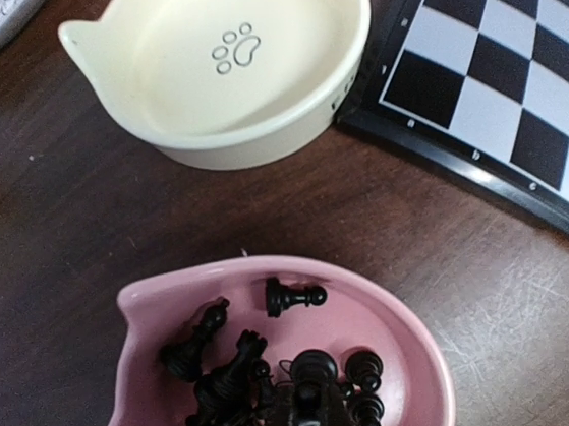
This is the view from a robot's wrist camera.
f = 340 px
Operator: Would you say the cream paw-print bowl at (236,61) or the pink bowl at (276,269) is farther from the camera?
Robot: The cream paw-print bowl
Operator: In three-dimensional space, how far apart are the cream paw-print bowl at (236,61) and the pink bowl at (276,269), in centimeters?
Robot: Roughly 10.2 cm
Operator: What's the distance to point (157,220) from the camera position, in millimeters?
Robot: Roughly 159 mm
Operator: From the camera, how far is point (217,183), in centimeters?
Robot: Roughly 15.8 cm
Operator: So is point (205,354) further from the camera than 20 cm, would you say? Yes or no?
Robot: No
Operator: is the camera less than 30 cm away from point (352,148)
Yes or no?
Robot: Yes
